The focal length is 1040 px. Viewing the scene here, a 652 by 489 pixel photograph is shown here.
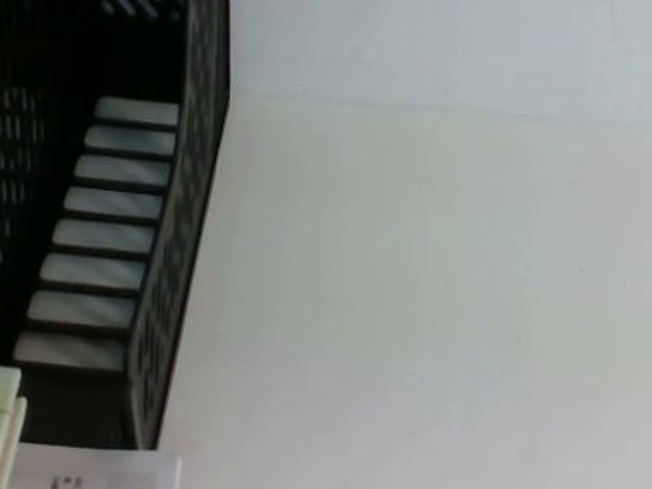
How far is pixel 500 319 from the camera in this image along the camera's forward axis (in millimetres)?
505

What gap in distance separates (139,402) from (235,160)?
20.2cm

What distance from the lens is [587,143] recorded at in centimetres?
58.6

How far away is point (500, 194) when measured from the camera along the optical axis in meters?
0.56

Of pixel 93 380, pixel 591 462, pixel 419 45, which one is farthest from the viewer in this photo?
pixel 419 45

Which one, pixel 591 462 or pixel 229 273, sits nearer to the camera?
pixel 591 462

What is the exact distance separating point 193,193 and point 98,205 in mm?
77

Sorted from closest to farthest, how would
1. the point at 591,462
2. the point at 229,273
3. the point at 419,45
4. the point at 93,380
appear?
1. the point at 93,380
2. the point at 591,462
3. the point at 229,273
4. the point at 419,45

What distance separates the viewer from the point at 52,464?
1.281ft

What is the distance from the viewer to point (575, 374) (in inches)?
19.16

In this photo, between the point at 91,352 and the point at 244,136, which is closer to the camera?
the point at 91,352

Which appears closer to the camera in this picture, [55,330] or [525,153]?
[55,330]

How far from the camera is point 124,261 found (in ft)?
1.68

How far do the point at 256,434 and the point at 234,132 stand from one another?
0.621 feet

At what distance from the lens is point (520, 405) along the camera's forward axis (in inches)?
18.66

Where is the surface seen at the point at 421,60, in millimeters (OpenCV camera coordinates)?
(52, -100, 572)

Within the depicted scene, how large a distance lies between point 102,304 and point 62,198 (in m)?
0.07

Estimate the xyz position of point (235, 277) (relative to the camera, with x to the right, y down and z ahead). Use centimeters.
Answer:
(-4.4, 1.6, 51.2)

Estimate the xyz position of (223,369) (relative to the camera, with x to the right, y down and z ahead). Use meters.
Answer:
(-0.047, 0.058, 0.477)

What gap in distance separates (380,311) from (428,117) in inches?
5.55

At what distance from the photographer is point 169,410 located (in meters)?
0.46

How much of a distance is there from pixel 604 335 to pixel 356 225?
0.14 metres

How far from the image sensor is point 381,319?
50.0cm
